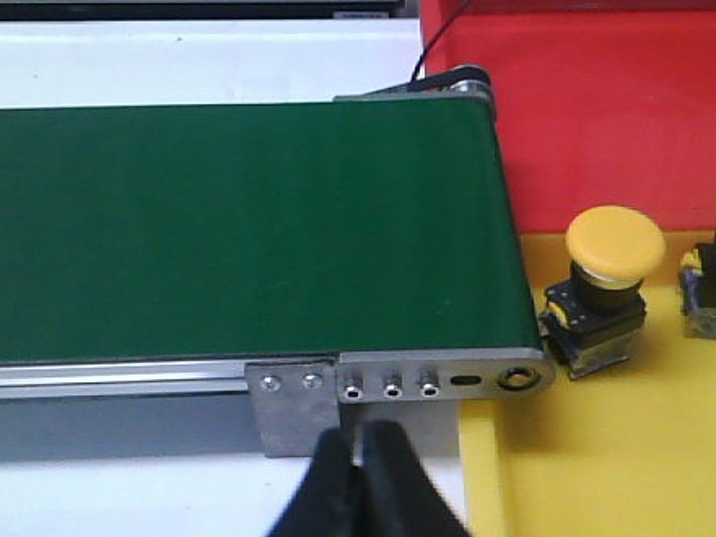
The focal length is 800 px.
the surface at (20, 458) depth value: 34.5 cm
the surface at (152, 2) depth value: 56.5 cm
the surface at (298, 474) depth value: 33.9 cm
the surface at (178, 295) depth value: 31.2 cm
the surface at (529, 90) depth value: 50.4 cm
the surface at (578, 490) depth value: 32.9 cm
